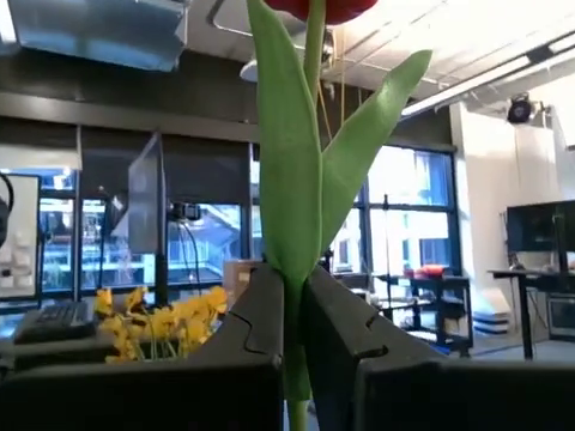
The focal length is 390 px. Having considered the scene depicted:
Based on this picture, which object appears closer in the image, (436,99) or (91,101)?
(91,101)

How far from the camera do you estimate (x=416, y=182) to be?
4.75 meters

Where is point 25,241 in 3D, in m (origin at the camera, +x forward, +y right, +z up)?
(2.640, -1.859, -0.183)

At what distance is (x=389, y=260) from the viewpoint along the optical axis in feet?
14.62

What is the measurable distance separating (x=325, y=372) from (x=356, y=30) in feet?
13.13

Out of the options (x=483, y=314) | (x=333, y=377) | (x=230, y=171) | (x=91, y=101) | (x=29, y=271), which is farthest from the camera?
(x=483, y=314)

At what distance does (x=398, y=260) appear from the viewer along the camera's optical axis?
450.4 centimetres

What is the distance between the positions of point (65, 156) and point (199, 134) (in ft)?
3.77

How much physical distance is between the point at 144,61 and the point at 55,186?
4.011 ft

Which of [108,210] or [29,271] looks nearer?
[29,271]

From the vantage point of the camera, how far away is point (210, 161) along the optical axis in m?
3.69

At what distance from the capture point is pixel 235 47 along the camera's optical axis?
3657 mm

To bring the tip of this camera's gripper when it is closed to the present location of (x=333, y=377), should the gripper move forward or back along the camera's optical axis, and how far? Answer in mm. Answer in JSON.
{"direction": "back", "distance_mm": 39}

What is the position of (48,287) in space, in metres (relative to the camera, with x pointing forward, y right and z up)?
(2.803, -1.794, -0.544)

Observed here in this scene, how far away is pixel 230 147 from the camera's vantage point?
3806mm

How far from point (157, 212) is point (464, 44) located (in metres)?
3.90

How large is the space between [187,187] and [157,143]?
8.698 ft

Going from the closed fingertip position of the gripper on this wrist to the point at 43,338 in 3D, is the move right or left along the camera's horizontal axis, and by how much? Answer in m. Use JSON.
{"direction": "left", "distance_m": 0.531}

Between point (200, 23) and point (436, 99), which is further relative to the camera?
point (436, 99)

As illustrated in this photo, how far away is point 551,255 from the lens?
9.374 ft

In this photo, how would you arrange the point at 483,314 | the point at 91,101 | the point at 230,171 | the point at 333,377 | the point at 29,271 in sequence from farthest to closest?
the point at 483,314 → the point at 230,171 → the point at 91,101 → the point at 29,271 → the point at 333,377

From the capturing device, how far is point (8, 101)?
9.087 ft

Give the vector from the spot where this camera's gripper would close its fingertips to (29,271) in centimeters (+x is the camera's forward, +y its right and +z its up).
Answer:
(252.2, -183.1, -37.6)

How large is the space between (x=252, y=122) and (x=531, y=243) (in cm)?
262.7

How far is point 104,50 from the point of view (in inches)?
115.47

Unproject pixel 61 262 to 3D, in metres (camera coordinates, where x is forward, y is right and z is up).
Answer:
(2.873, -1.733, -0.363)

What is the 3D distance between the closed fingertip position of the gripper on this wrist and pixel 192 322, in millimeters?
320
